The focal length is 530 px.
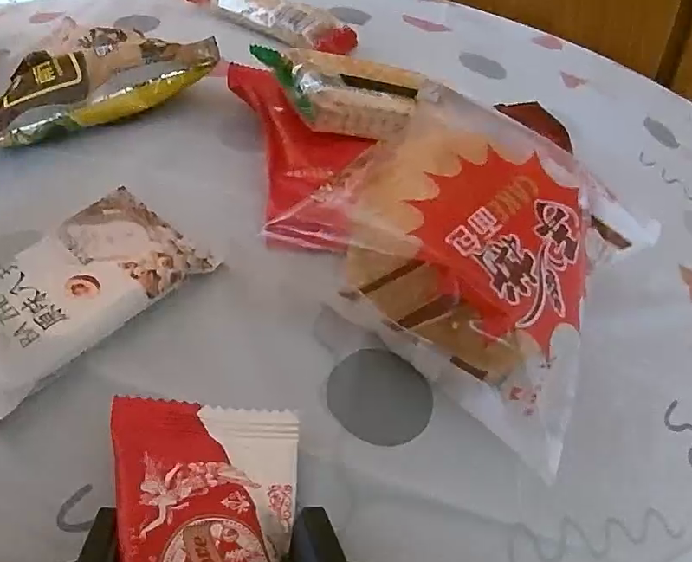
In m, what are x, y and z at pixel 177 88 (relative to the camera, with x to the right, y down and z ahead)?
(-0.070, -0.089, 0.222)

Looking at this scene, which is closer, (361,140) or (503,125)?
(503,125)

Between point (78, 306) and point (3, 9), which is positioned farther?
point (3, 9)

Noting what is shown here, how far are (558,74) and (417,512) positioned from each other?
1.083ft

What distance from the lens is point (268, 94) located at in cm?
21.8

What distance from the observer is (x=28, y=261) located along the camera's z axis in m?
0.141

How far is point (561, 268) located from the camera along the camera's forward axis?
0.431 feet

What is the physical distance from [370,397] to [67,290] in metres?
0.092

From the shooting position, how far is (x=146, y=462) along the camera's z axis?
103 mm

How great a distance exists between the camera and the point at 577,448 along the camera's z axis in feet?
0.483

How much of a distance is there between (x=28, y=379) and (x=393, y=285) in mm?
99

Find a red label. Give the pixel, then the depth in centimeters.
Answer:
(481, 262), 12.8 centimeters

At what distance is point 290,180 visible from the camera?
18.8 cm

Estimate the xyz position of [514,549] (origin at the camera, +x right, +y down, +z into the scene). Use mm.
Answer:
(48, 66, 122)

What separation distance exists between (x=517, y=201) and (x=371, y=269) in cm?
4.5

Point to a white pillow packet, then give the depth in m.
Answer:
(66, 297), 0.137 m

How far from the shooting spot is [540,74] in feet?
1.098

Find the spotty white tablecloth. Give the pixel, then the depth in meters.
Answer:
[438, 557], 0.118 meters

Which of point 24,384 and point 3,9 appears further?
point 3,9

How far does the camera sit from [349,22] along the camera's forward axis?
34.0cm

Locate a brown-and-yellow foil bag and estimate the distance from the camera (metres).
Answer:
[92,89], 0.202 metres
